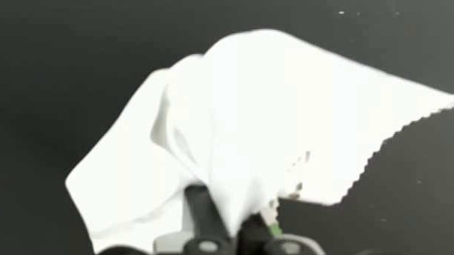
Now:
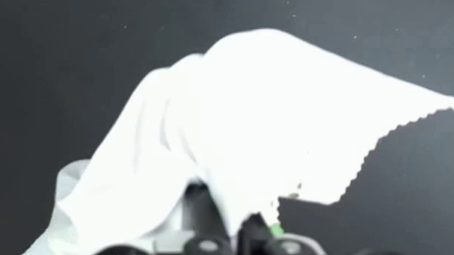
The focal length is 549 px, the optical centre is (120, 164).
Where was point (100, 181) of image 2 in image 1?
moved
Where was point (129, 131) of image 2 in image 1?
moved
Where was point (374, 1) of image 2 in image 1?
out of view
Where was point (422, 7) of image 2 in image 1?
out of view
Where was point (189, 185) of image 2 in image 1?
moved
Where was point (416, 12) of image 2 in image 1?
out of view
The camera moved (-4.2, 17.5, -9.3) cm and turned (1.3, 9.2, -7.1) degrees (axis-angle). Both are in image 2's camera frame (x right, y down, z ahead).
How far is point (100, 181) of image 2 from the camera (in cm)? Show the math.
Same point in image 1: it moved, so can't triangulate
Depth ≈ 16.8 cm
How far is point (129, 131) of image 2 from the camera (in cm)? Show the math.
Same point in image 1: it moved, so can't triangulate
Depth ≈ 16.6 cm
